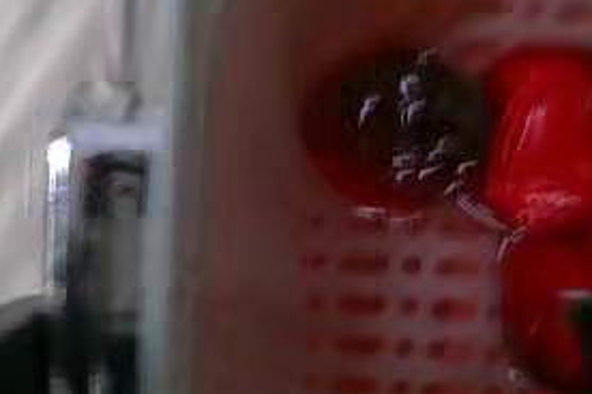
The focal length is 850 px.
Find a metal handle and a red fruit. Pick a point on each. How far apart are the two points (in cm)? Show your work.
Metal handle: at (97, 157), depth ≈ 9.2 cm
Red fruit: at (569, 161), depth ≈ 14.1 cm
Gap in the image plane ≈ 7.1 cm
Depth gap = 14.1 - 9.2 = 4.9 cm
Distance = √(gap in the image plane² + depth gap²) = √(7.1² + 4.9²) = 8.6 cm
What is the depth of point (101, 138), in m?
0.09
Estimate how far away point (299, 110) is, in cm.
15.0
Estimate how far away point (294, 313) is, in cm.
15.5
